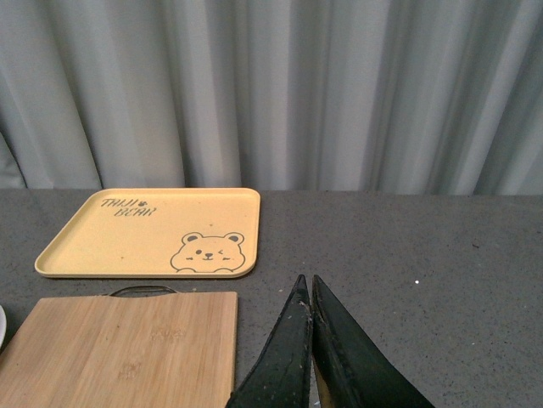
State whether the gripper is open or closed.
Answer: Closed, or nearly so.
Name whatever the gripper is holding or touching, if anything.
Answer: Nothing that can be seen.
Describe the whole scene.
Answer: A dark, speckled tabletop stands in front of a grey curtain. On the left are a pale yellow tray with a bear drawing and a wooden board, with part of a white object at the left edge. The dark fingers of a gripper reach in from the bottom, and the right side of the table is mostly empty.
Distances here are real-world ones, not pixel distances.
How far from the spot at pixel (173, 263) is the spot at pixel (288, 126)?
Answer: 0.31 metres
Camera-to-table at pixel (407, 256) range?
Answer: 0.50 metres
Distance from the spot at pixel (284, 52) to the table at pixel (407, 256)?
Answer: 0.37 metres
